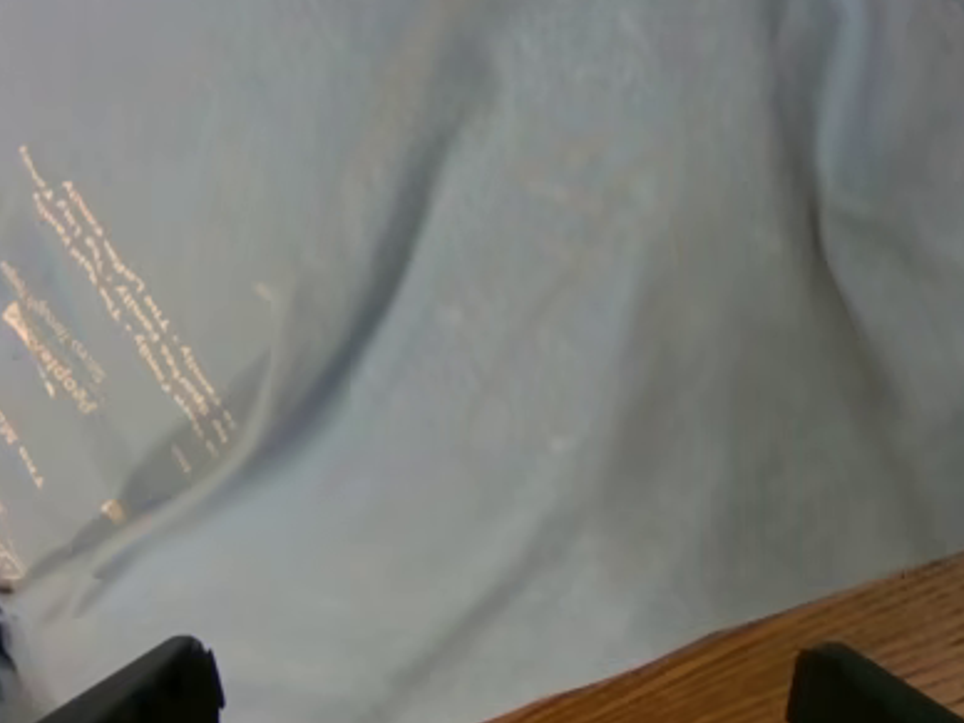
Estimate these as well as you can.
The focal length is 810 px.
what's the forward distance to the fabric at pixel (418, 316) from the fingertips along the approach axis 4.6 inches
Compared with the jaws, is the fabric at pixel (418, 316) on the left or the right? left
